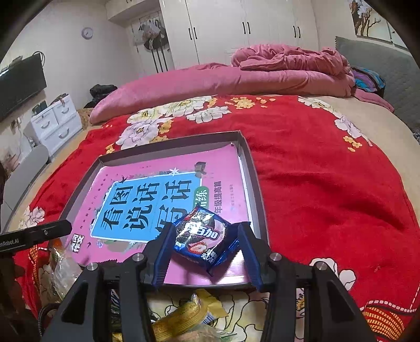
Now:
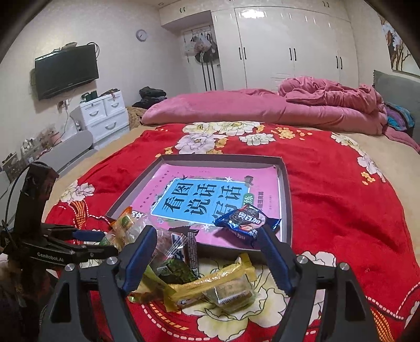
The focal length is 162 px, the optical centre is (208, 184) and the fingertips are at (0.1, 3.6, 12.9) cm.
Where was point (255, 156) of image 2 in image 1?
[207, 135]
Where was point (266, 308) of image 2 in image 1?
out of view
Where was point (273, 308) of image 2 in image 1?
out of view
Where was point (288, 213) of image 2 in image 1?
[259, 207]
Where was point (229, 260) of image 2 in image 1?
[185, 293]
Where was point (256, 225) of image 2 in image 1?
[212, 242]
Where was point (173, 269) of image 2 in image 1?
[111, 320]
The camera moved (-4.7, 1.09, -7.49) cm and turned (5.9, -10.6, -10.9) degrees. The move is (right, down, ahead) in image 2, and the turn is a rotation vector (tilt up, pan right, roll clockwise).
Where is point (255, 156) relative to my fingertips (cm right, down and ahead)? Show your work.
Match in image 1: (207, 135)
Lens distortion: too large to triangulate
Estimated depth ≈ 34.3 cm
Right of the camera ≈ 10.5 cm
Down from the camera ≈ -6.2 cm
From the fingertips = (right, down, depth) − fingertips = (10.5, -6.2, 34.3) − (0.1, 3.6, 12.9) = (10.4, -9.8, 21.4) cm
If I closed now, would that point be between the fingertips? no
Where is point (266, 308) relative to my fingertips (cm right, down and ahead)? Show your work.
Match in image 1: out of view, so can't triangulate
Estimated depth ≈ 13.0 cm
Right of the camera ≈ 6.3 cm
Down from the camera ≈ 13.6 cm
From the fingertips = (right, down, depth) − fingertips = (6.3, 13.6, 13.0) − (0.1, 3.6, 12.9) = (6.2, 10.0, 0.1) cm
If I closed now, would that point be between the fingertips? no
